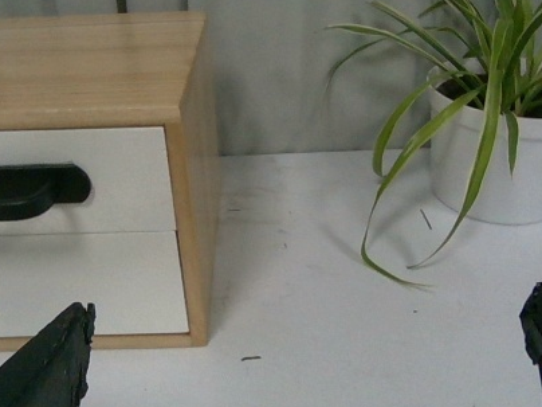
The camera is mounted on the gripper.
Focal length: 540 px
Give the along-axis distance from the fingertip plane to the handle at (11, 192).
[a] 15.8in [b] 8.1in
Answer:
b
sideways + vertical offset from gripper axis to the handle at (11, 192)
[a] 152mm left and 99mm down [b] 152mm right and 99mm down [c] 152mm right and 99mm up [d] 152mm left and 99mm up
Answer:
a
